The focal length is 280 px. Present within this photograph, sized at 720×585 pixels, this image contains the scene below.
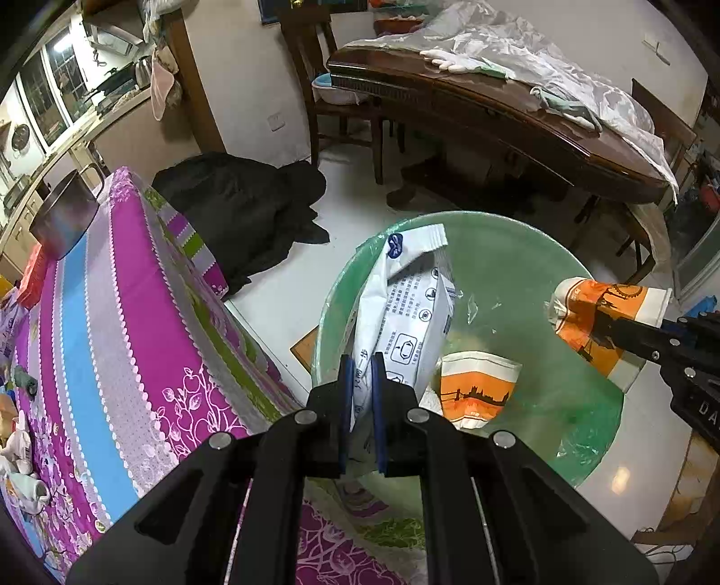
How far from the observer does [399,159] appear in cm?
143.4

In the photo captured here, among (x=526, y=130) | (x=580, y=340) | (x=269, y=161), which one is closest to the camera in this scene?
(x=580, y=340)

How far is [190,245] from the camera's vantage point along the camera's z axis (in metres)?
0.577

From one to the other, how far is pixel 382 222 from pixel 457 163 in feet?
1.398

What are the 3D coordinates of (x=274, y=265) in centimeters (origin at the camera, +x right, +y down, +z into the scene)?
(-37.3, -13.3, 112.4)

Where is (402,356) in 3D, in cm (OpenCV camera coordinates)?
(1.8, 2.7, 12.3)

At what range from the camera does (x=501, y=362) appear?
0.837 feet

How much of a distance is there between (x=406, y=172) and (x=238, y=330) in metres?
0.966

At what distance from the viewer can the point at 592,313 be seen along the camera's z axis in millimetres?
130

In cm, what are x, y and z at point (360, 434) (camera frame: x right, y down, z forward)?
(-0.1, 6.0, 11.0)

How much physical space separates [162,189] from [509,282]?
1406 millimetres

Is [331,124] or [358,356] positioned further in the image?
[331,124]

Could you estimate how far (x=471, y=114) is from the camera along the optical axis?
387mm

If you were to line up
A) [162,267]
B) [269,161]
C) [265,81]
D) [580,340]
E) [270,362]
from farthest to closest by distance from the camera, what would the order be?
[269,161] → [265,81] → [270,362] → [162,267] → [580,340]

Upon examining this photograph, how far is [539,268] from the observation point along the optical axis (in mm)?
223

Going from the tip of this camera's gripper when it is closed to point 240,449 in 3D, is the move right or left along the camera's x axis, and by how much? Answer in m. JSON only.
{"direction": "left", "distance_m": 0.036}

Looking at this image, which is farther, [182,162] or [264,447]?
[182,162]

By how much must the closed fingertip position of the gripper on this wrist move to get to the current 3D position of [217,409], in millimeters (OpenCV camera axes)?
(-93, 38, 19)

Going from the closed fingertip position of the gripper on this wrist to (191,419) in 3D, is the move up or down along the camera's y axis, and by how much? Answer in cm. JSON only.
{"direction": "down", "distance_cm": 4.7}

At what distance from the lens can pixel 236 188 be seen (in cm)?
105.1

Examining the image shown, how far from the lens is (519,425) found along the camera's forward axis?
0.226 meters

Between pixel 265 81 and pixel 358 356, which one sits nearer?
pixel 358 356

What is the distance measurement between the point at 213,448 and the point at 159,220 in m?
0.439

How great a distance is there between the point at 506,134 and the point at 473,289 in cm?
31.4

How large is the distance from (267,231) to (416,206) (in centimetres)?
67.8

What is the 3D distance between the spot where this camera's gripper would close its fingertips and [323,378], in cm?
4.0

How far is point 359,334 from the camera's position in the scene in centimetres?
11.9
